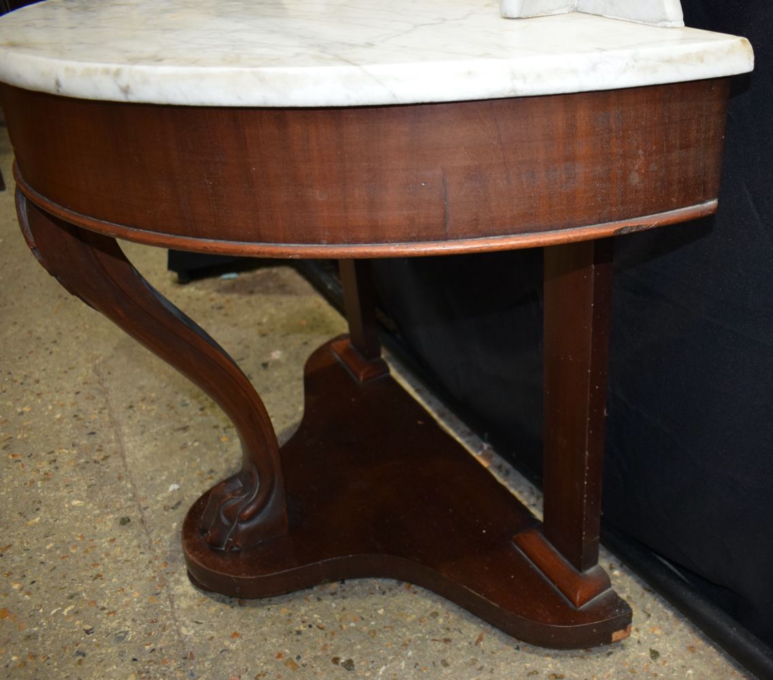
| depth order the square wooden support post located at (573, 418) vs the shaped plinth base located at (399, 519) - farther | the shaped plinth base |
| depth of the carved scroll foot | 1.51 m |
| pixel (480, 312) distance from lens | 1.87 m |
| camera-to-pixel (52, 132) distance | 1.19 m |
| the shaped plinth base located at (399, 519) ↔ the square wooden support post located at (573, 418) distance | 0.34 m |
| camera range gap pixel (451, 579) over pixel (131, 128) | 0.46 m |
